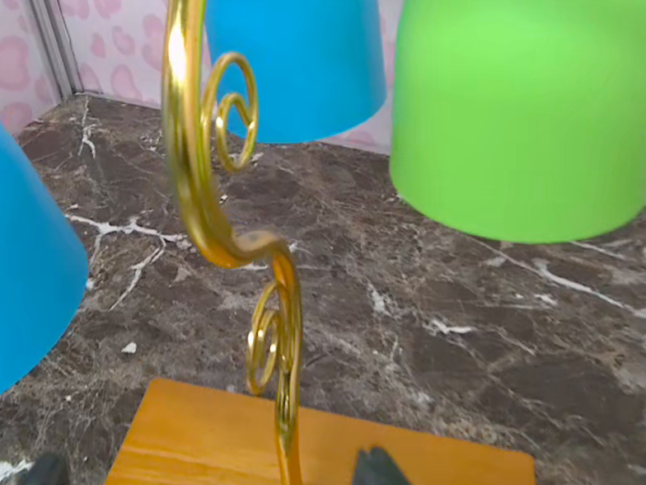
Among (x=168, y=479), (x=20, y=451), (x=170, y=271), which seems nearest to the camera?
(x=168, y=479)

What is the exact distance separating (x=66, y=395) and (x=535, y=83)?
1.110 feet

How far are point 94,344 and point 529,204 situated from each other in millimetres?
326

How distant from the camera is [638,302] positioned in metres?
0.414

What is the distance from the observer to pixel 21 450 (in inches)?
13.23

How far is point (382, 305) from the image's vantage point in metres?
0.417

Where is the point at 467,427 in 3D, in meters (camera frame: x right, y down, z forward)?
(0.076, 0.094, 0.350)

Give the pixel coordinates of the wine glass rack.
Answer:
[189, 11]

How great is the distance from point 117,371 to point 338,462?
6.45 inches

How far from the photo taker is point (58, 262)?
0.171 m

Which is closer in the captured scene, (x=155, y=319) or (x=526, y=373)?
(x=526, y=373)

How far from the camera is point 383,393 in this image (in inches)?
14.42

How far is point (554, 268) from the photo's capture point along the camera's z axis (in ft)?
1.439

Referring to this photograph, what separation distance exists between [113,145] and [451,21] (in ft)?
1.703

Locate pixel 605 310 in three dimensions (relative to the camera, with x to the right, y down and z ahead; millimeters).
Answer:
(174, 37, 410)

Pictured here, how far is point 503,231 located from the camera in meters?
0.184

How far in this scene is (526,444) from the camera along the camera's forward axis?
34.4 cm
